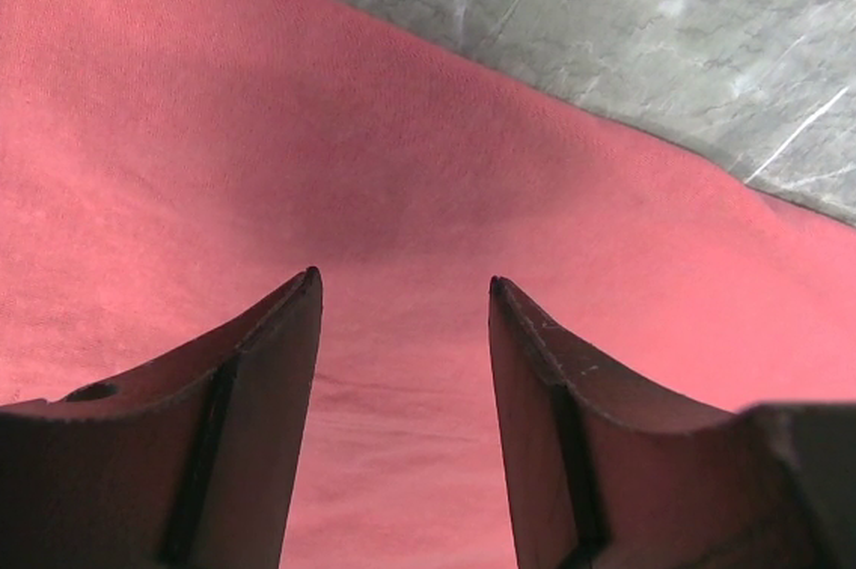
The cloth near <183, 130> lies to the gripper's left.
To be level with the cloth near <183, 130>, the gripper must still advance three centimetres.
